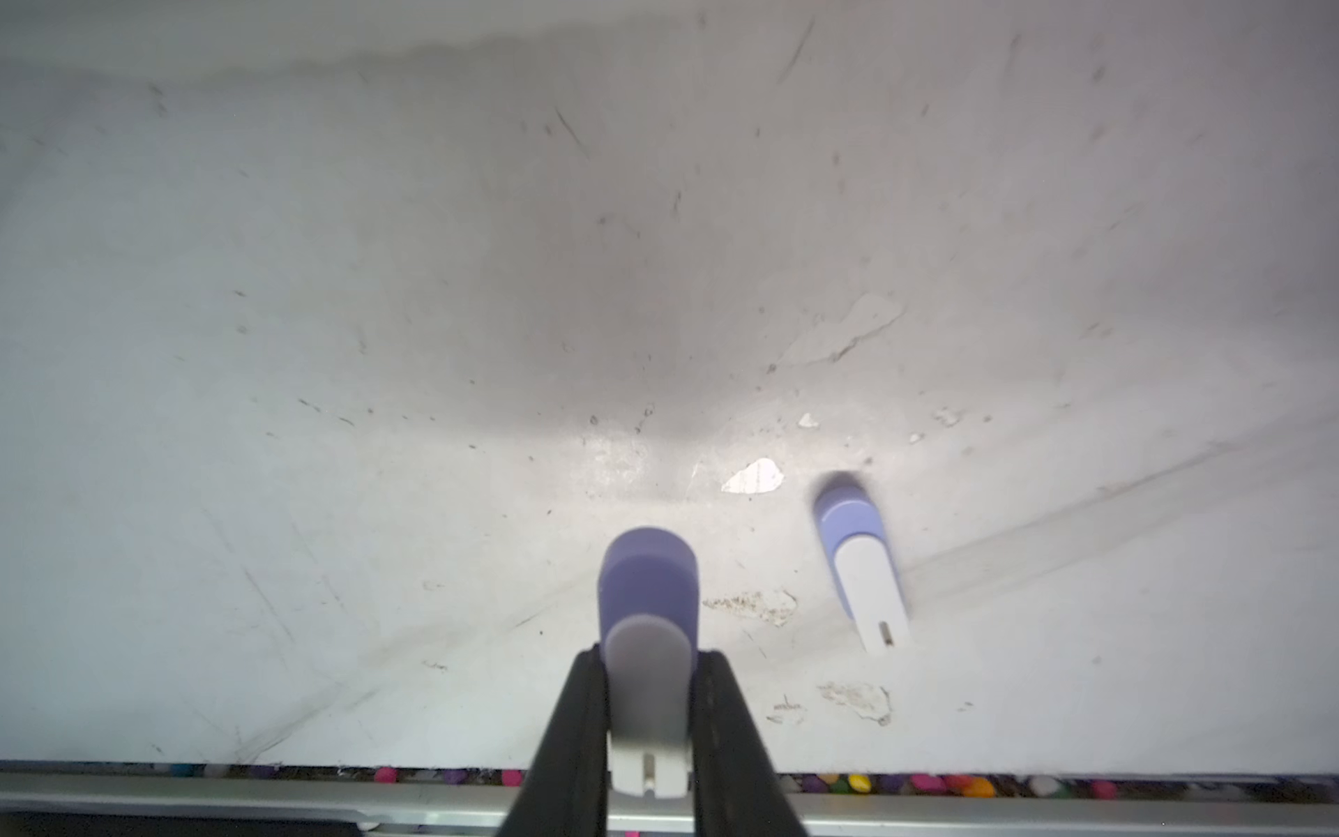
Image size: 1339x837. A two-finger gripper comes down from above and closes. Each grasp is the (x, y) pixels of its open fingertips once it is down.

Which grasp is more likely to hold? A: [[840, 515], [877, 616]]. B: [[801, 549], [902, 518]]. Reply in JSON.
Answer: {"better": "B", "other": "too_narrow"}

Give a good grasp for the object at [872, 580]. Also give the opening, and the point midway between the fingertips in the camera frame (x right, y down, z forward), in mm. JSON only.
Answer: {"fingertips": [[798, 585], [923, 550]], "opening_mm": 40, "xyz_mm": [64, 47, 151]}

